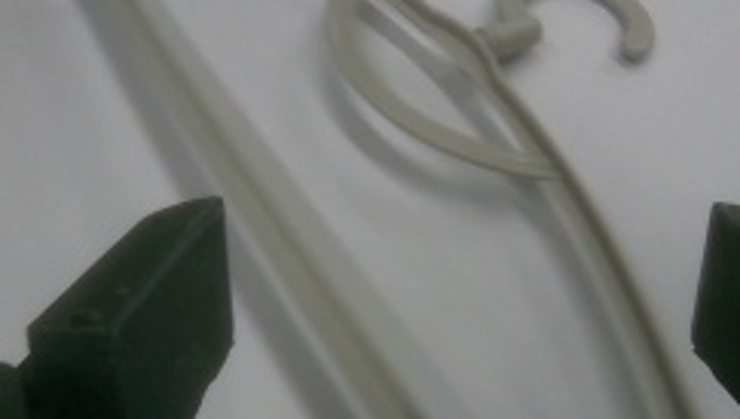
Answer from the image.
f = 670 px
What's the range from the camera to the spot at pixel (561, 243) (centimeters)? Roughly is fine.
21 cm
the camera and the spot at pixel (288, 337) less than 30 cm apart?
yes
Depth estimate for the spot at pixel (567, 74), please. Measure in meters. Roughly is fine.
0.25 m
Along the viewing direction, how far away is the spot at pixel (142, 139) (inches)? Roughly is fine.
9 in
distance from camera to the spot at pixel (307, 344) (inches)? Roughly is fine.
7 in
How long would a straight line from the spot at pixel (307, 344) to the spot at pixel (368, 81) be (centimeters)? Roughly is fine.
9 cm
